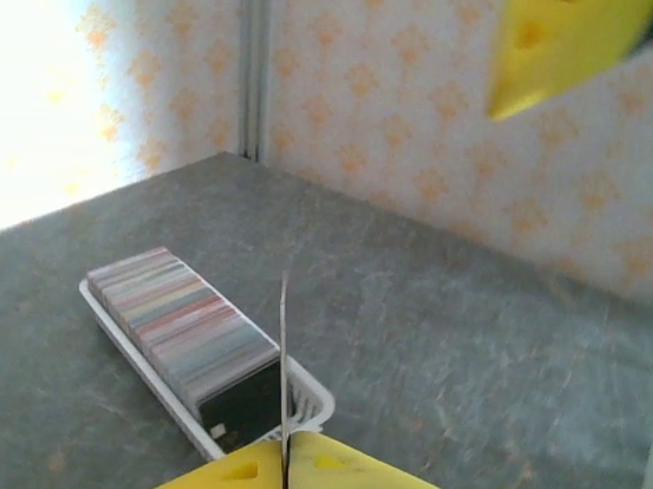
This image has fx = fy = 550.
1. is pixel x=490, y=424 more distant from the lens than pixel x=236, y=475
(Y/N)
Y
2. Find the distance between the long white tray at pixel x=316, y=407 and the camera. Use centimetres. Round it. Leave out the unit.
42
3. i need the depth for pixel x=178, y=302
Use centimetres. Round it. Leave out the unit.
47
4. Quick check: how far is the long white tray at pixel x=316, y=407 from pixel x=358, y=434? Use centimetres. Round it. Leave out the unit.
5
